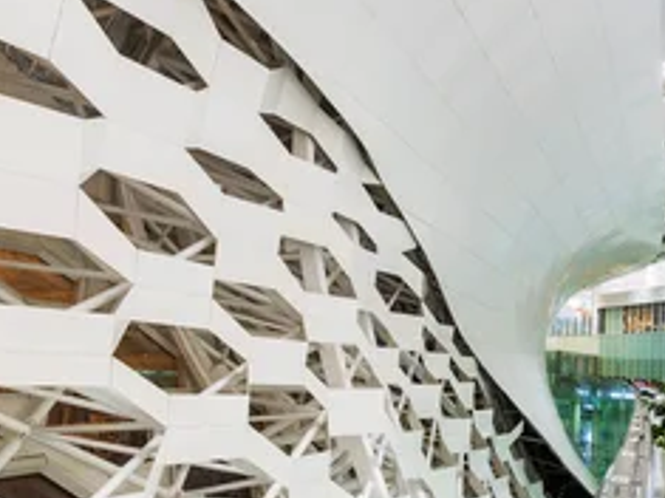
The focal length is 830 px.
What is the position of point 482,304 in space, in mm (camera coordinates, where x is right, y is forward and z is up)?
(1869, 10382, -709)

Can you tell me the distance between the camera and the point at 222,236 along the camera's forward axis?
4885mm

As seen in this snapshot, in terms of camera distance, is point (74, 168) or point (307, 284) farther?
point (307, 284)

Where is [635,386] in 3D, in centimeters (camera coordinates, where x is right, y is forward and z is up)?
(862, 2358, -395)

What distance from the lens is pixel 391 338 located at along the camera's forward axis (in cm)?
723

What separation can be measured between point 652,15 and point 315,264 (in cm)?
572

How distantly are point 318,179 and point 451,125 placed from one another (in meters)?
2.23

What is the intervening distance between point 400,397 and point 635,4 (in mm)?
4869

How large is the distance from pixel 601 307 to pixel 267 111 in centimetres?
5574

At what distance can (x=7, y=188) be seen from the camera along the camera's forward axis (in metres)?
3.61

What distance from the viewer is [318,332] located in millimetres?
5827

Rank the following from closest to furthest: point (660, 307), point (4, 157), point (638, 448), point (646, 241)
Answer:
point (4, 157), point (638, 448), point (646, 241), point (660, 307)

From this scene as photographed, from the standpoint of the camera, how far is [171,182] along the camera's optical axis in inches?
174

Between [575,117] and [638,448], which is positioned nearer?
[638,448]

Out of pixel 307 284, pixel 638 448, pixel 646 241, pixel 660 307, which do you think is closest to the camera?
pixel 307 284

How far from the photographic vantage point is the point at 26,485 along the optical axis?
771 centimetres

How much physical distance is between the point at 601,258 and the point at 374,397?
1711cm

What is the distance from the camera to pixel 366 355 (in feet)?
21.2

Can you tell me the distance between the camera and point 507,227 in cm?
1060

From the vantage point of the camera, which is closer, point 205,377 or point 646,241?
point 205,377

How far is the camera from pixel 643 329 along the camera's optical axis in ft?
170

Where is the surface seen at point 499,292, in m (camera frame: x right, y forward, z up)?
(2.20, 11.01, -0.60)

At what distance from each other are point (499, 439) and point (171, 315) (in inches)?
315
